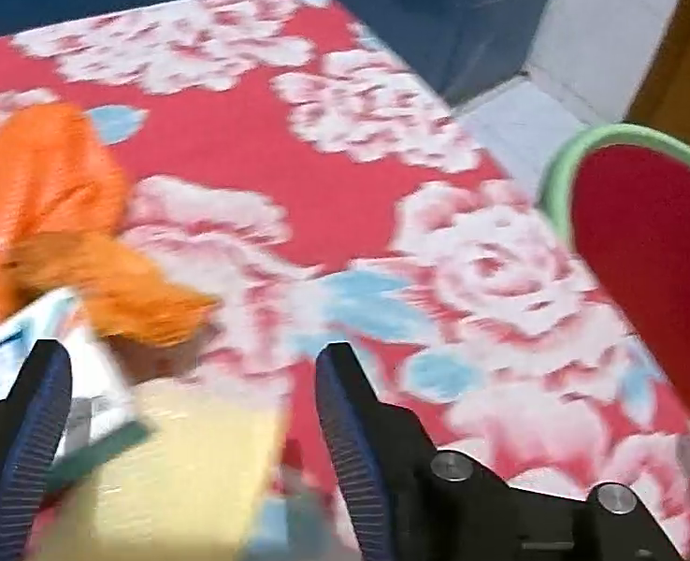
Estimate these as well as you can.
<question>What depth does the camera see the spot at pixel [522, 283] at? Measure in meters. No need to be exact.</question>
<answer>Approximately 0.25 m.</answer>
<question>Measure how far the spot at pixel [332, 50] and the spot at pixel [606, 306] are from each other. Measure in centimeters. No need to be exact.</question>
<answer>It's about 22 cm.</answer>
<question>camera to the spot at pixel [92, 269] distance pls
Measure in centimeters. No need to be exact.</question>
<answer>Maybe 18 cm.</answer>
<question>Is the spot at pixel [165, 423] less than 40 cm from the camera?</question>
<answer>yes</answer>
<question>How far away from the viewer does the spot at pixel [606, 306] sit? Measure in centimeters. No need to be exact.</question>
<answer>It's roughly 26 cm from the lens.</answer>
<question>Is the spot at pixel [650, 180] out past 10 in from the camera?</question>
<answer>yes</answer>
